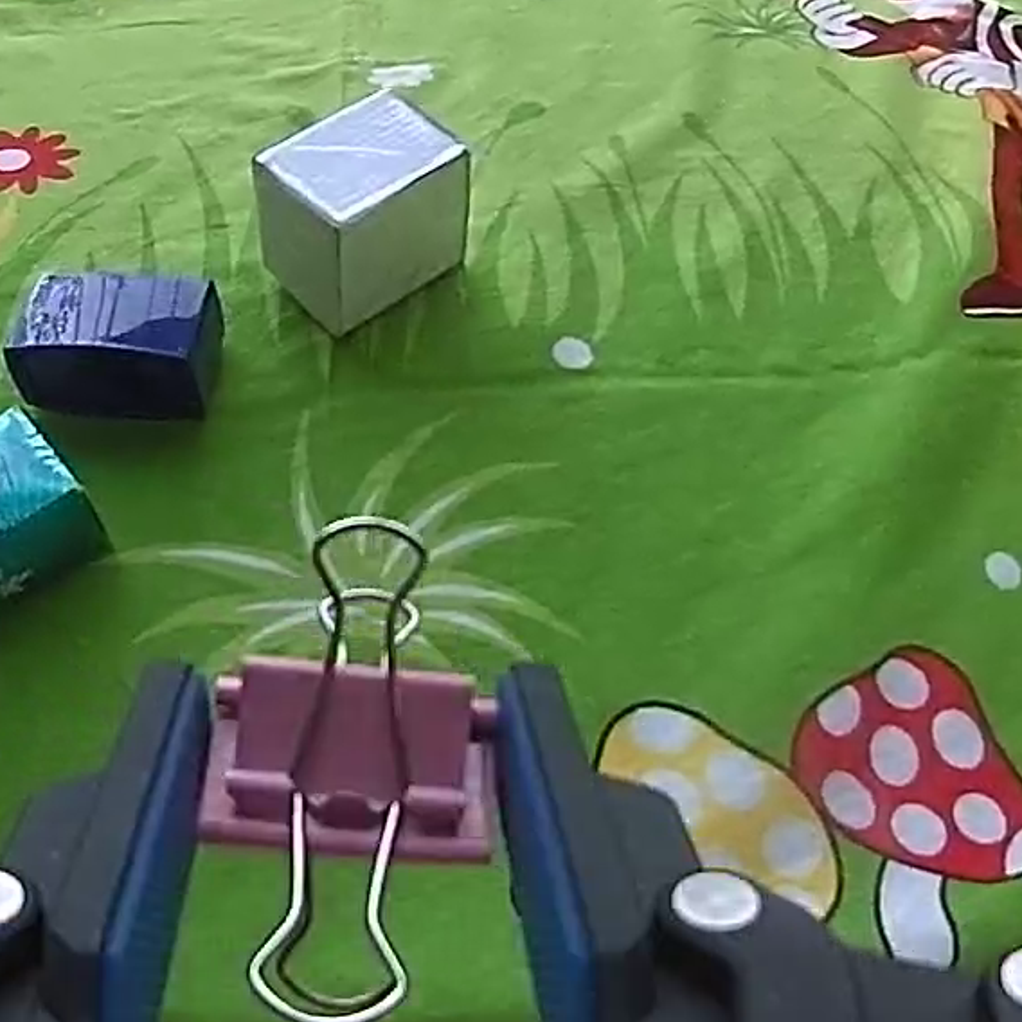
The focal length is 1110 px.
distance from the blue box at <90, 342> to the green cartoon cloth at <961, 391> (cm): 22.2
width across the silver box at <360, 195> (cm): 5.9
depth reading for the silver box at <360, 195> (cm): 25.9
